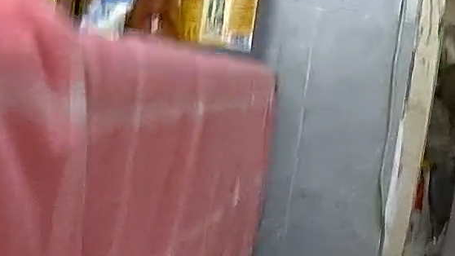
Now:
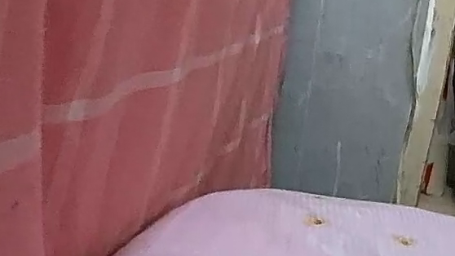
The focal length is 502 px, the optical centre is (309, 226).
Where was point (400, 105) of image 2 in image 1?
[370, 238]
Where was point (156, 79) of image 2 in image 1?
out of view
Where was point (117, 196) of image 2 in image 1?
out of view
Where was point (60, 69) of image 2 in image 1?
out of view
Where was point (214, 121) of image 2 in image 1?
out of view
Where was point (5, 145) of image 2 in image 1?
out of view
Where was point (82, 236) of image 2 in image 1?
out of view
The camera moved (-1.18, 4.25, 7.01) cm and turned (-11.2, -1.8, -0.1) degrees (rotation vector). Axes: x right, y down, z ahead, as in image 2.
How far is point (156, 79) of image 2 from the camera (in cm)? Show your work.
Same point in image 1: out of view, so can't triangulate
Depth by eye ≈ 25.3 cm
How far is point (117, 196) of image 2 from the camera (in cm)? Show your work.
Same point in image 1: out of view, so can't triangulate
Depth by eye ≈ 25.9 cm
